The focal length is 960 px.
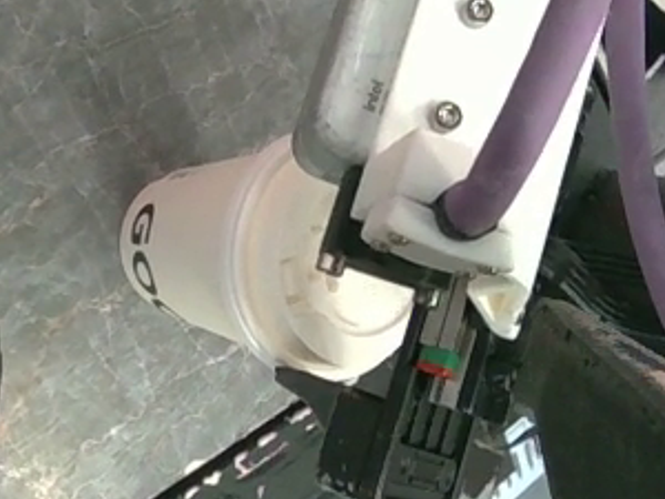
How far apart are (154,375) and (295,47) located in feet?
0.555

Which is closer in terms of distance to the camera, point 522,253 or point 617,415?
point 617,415

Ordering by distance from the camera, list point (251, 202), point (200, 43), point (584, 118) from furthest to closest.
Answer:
point (200, 43) → point (251, 202) → point (584, 118)

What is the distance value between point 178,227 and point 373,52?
204 millimetres

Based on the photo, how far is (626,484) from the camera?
112 mm

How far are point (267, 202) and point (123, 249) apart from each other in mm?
113

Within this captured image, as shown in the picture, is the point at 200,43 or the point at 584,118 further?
the point at 200,43

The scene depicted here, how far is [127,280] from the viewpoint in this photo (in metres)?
0.410

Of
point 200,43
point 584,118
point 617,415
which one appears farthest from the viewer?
point 200,43

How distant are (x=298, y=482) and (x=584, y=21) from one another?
364 mm

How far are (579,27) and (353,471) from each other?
0.105m

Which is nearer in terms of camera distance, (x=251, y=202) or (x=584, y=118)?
(x=584, y=118)

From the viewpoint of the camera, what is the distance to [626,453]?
0.112m

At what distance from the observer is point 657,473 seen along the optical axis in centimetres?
10.3

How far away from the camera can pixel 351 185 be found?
0.165 meters

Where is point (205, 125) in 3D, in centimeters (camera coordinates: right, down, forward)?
(-5.8, -5.6, 43.1)

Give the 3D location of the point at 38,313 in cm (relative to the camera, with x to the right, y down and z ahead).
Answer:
(-12.0, 2.6, 38.5)

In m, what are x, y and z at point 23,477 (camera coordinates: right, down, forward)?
(-0.126, 0.093, 0.386)

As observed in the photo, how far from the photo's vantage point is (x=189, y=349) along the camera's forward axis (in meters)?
0.432

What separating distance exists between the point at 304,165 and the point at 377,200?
0.018 meters

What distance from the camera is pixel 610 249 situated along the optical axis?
21.3cm

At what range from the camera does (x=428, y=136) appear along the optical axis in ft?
0.518

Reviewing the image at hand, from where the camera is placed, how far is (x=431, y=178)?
158mm
